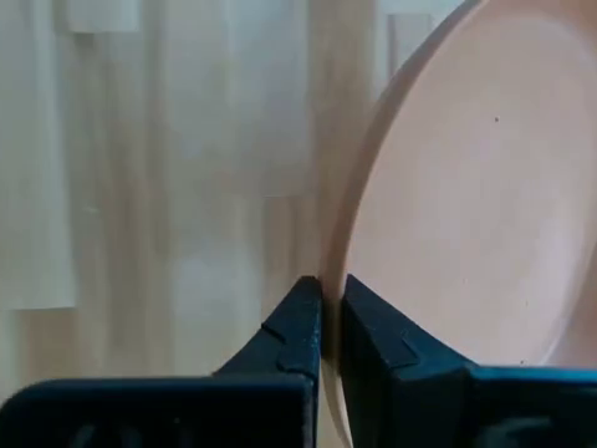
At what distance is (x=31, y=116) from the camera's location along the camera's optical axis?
204 millimetres

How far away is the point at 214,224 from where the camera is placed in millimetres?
222

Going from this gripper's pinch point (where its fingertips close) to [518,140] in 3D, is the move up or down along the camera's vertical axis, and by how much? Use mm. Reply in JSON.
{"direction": "up", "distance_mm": 49}

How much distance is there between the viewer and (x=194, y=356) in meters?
0.228

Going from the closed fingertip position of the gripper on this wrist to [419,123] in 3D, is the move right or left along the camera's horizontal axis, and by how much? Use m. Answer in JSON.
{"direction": "right", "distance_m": 0.029}

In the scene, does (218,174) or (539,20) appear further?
(218,174)

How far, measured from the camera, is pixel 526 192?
157 millimetres

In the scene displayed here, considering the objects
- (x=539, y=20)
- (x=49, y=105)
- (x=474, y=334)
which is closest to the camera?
(x=539, y=20)

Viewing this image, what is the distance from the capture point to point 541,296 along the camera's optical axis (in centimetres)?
17.4

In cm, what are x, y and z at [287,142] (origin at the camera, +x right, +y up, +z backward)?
(-0.6, 4.5, -22.2)

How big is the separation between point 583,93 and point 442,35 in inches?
3.47

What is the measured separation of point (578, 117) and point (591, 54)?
0.023 meters

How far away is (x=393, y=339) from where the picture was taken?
0.230ft

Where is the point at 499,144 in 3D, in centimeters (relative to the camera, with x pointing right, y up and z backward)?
(7.1, 2.8, -14.3)

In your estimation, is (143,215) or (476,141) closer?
(476,141)

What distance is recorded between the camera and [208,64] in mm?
213

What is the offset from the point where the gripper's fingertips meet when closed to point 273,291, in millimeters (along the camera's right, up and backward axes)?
(-22, -20, -120)

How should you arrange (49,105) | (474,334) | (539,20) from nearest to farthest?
1. (539,20)
2. (474,334)
3. (49,105)

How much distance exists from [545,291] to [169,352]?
0.627 ft

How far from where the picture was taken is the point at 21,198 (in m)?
0.207

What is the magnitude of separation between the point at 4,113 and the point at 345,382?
21.8 cm

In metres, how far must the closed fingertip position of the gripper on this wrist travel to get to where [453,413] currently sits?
0.066

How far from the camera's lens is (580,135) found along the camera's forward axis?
0.164 meters

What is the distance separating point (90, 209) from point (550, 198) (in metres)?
0.219

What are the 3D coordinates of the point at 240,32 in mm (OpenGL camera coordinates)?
(-31, 102, -213)

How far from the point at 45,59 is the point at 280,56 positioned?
0.122 m

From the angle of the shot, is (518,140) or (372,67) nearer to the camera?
(518,140)
